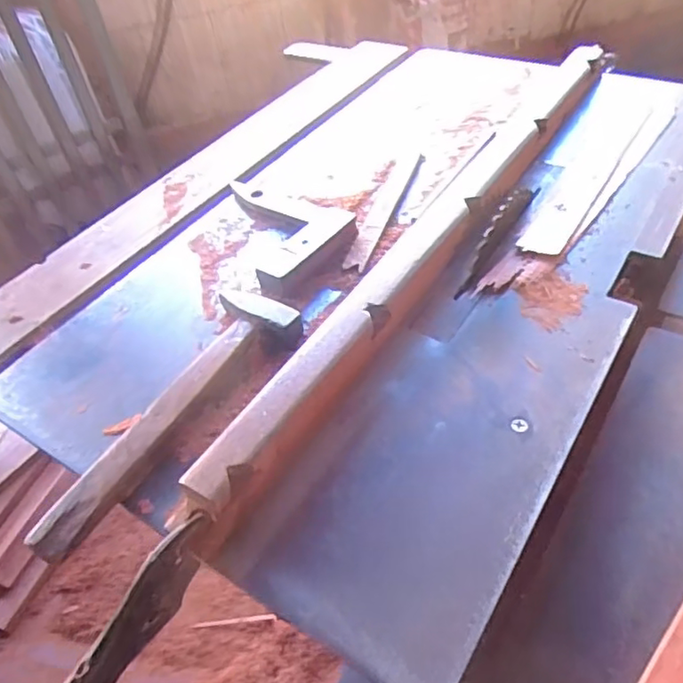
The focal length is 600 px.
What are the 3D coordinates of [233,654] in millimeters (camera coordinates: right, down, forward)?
(-201, 582, 1118)

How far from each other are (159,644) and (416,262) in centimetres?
98.6

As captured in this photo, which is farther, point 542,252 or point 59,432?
point 542,252

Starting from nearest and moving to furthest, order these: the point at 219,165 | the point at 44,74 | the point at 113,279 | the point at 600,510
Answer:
the point at 600,510 < the point at 113,279 < the point at 219,165 < the point at 44,74

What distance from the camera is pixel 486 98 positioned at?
0.895 meters

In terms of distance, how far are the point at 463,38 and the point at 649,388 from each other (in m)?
1.949

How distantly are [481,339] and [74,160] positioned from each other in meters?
1.876

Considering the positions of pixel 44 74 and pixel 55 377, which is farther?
pixel 44 74

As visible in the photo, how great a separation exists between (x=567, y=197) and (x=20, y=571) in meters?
1.264

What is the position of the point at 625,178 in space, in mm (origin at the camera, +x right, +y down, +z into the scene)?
(340, -196, 719)

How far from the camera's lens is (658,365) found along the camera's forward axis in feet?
1.877

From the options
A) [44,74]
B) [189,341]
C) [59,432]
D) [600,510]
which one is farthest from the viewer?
[44,74]

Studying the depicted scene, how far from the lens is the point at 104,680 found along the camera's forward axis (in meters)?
0.418

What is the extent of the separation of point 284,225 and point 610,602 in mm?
511

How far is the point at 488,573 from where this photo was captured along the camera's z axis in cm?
40.9

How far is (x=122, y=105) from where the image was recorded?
2.008 metres

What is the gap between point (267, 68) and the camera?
7.899 feet

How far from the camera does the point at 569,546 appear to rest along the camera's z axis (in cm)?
45.8

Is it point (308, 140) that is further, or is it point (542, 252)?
point (308, 140)

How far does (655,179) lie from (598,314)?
25.8 centimetres

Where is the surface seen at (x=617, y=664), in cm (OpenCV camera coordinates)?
(18.5, 21.6, 40.1)

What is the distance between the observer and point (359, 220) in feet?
2.328

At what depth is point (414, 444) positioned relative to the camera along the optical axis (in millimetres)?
488
